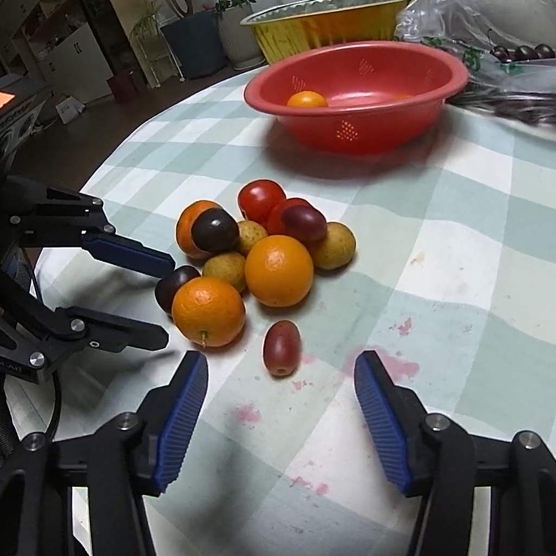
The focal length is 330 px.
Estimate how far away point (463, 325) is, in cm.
14.2
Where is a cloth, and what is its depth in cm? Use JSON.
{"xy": [525, 280], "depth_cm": 14.6}
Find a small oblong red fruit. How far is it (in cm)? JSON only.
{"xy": [282, 343], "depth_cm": 14.7}
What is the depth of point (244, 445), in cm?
13.6
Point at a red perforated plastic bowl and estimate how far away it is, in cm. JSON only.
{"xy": [384, 91], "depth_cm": 30.0}
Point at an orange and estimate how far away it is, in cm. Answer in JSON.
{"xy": [279, 265], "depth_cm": 16.0}
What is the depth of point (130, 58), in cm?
236.9
